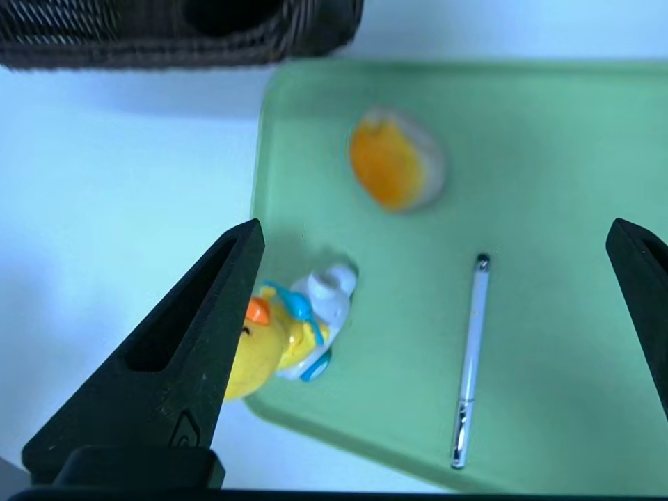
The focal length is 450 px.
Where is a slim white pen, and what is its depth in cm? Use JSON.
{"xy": [482, 268], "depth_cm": 27.6}
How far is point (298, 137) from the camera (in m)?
0.330
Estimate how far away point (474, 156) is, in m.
0.281
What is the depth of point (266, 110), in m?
0.342
